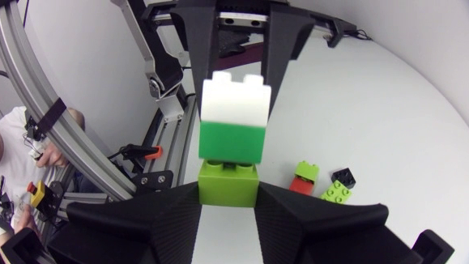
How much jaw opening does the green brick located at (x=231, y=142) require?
1.8 cm

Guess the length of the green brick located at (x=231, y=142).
3.0 cm

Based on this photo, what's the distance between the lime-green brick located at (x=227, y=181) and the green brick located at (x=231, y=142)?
2.7 cm

